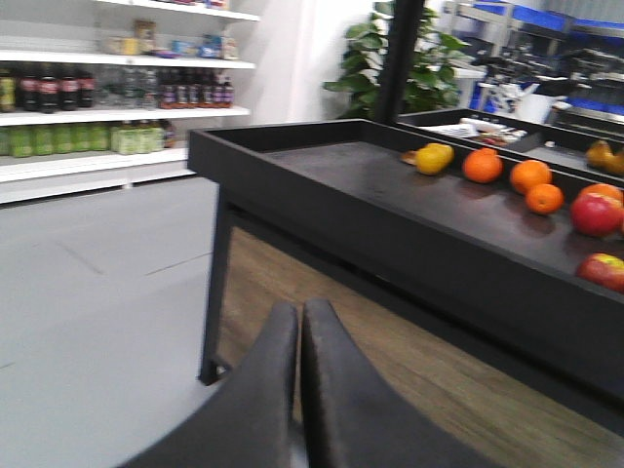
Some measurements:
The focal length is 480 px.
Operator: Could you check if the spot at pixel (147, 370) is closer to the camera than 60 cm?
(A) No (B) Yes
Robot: (A) No
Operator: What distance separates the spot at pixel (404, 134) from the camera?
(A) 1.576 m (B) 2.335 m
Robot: (A) 1.576 m
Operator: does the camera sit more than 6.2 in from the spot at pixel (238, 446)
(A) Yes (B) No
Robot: (B) No
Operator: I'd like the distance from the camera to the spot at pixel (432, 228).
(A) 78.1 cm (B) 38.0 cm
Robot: (A) 78.1 cm
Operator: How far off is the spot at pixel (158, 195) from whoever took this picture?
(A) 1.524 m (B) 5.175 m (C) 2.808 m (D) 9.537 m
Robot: (C) 2.808 m
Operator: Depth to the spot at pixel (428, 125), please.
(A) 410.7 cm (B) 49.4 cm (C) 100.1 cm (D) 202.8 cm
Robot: (D) 202.8 cm
